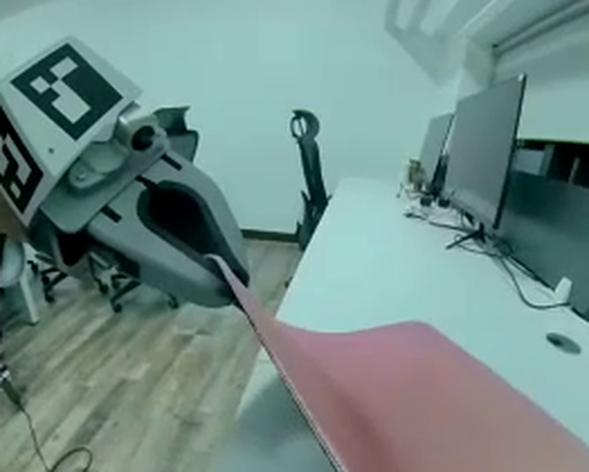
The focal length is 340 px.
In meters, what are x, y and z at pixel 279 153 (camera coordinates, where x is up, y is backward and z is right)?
(0.758, -3.298, -0.141)

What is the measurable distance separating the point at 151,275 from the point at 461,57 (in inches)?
102.17

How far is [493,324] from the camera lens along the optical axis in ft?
1.628

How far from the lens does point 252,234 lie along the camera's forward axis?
3.510 m

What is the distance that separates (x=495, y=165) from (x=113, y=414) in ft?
5.349

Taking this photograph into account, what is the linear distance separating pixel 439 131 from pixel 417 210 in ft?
2.327

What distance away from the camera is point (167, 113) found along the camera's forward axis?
7.568 feet

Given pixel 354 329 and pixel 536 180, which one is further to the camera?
pixel 536 180

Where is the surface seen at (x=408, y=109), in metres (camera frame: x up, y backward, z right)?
(1.165, -2.982, 0.951)

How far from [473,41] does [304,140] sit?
133.6 centimetres

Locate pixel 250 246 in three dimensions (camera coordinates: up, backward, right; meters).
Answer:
(-0.093, -3.459, -0.432)

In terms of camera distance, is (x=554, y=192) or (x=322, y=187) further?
(x=322, y=187)

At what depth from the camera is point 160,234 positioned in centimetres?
22.8

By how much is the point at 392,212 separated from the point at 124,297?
6.131ft

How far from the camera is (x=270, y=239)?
11.703ft

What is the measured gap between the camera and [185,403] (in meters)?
1.333

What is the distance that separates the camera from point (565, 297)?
0.579 meters

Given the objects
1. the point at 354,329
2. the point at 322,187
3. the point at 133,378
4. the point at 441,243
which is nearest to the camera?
the point at 354,329

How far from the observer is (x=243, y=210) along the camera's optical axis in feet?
11.435

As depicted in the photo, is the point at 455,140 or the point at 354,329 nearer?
the point at 354,329

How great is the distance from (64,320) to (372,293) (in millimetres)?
2161

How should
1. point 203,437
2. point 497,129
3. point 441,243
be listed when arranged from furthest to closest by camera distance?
point 203,437
point 441,243
point 497,129

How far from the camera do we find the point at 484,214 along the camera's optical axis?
2.707ft
